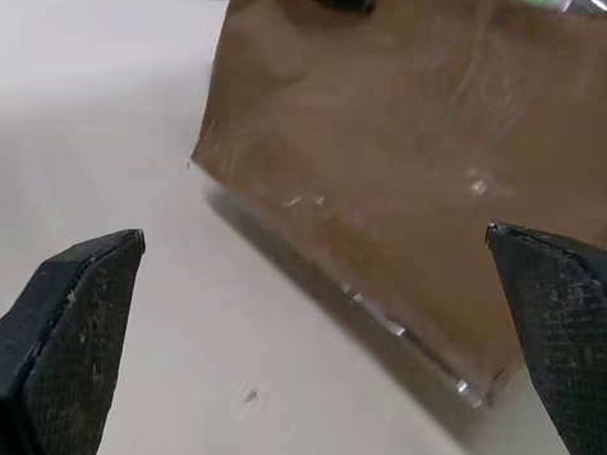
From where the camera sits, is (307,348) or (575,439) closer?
(575,439)

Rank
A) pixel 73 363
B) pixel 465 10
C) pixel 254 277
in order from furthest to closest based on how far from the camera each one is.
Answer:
pixel 254 277 > pixel 465 10 > pixel 73 363

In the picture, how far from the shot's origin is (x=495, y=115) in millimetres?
192

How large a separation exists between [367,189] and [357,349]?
7.7cm

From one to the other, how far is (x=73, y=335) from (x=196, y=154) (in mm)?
223

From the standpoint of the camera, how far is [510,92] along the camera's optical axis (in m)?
0.19

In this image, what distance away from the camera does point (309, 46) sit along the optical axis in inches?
9.46

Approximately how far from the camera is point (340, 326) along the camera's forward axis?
0.25 m

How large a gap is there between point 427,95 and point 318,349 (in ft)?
0.41

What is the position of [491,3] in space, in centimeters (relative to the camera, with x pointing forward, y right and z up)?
(18.6, 6.9, 8.3)

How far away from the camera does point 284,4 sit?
0.780 feet

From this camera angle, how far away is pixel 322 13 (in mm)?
231

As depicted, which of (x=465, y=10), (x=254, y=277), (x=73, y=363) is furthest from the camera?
(x=254, y=277)

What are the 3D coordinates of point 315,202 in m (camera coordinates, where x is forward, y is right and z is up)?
(0.239, 0.005, 0.012)

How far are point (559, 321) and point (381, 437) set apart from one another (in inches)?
6.00

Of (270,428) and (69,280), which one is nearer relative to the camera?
(69,280)

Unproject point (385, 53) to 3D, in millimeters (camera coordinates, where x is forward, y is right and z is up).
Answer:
(223, 36, 77)

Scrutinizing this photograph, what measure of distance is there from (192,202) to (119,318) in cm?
22.3

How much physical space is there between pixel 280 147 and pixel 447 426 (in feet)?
0.48

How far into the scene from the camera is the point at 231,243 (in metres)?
0.28

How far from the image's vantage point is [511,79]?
0.611ft

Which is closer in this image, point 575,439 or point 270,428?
point 575,439

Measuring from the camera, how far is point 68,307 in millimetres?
67
